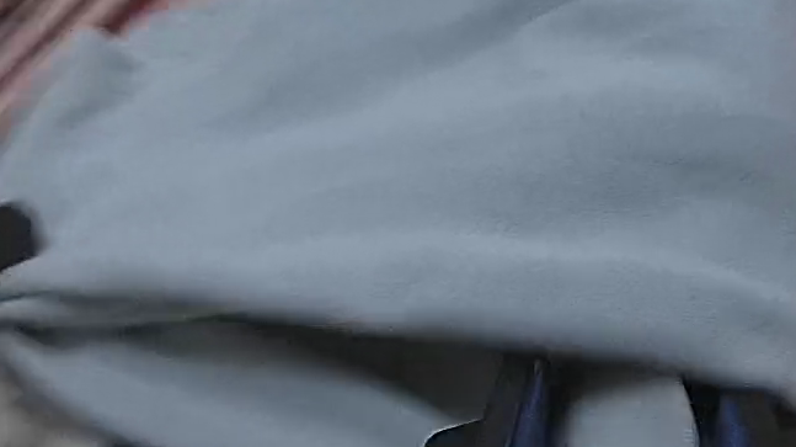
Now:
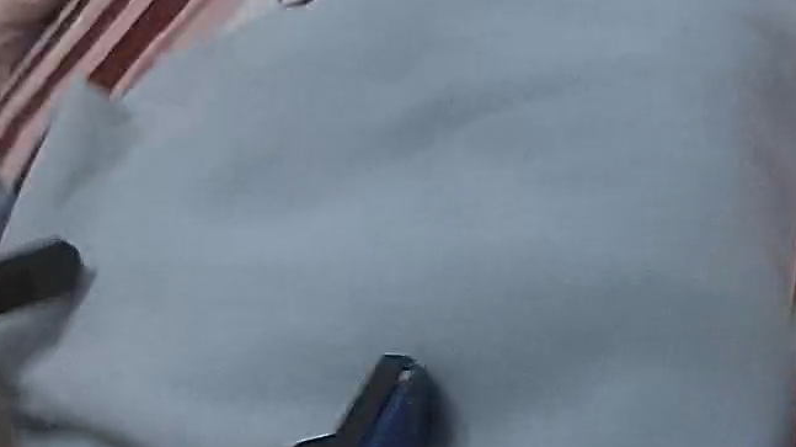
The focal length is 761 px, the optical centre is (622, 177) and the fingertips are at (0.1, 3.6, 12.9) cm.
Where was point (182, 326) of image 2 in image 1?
[216, 222]
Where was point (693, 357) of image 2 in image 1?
[757, 194]
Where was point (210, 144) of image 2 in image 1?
[226, 80]
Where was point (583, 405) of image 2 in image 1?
[664, 234]
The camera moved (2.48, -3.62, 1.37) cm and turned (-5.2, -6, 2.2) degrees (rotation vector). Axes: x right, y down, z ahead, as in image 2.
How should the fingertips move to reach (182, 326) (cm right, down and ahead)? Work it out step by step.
Match in image 1: (216, 222)
Lens distortion: too large to triangulate
Depth ≈ 16.3 cm
Right of the camera ≈ -10.9 cm
Down from the camera ≈ 3.7 cm
From the fingertips = (right, down, depth) - fingertips = (-10.9, 3.7, 16.3) - (0.1, 3.6, 12.9) = (-11.0, 0.1, 3.4) cm
Would the fingertips close on that exact spot? no
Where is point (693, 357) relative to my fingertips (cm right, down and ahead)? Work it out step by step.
Match in image 1: (757, 194)
Lens distortion: small
Corrected for the turn = (757, 194) rotated by (5.2, 6, -2.2) degrees = (841, 117)
Disparity in y = 117 - 357 = -240 px
Pixels from centre = 117 - 177 = -60 px
Depth = (focal length * move down - pixels from centre * move ahead) / disparity = (761 * (-3.62) - (-60) * 1.37) / (-240) = (-2754.82 - (-82.2)) / (-240) = -2672.62 / (-240) = 11.1 cm
Right of the camera = (x - centre x) * depth / focal length = (693 - 622) * 11.1 / 761 = 1.0 cm
Down from the camera = (y - centre y) * depth / focal length = (357 - 177) * 11.1 / 761 = 2.6 cm
From the fingertips = (right, down, depth) - fingertips = (1.0, 2.6, 11.1) - (0.1, 3.6, 12.9) = (0.9, -1.0, -1.8) cm
Would the fingertips close on that exact spot? maybe
